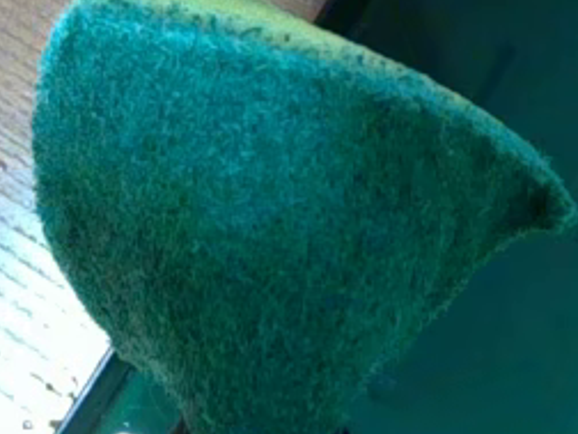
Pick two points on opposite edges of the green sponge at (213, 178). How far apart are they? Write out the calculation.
Real size ≈ 5.1 cm
Opposite edges: (58, 23), (395, 361)
Size in pixels = √((395 − 58)² + (361 − 23)²) = 477 px
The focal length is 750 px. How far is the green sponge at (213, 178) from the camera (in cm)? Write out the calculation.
Depth = focal length × real size ÷ size in pixels = 750 × 5.1 ÷ 477 = 8.0 cm
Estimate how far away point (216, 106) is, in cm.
7.4
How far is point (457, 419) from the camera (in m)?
0.20
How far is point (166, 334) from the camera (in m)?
0.08
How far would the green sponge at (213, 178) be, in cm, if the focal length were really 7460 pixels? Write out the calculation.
Depth = focal length × real size ÷ size in pixels = 7460 × 5.1 ÷ 477 = 79.8 cm
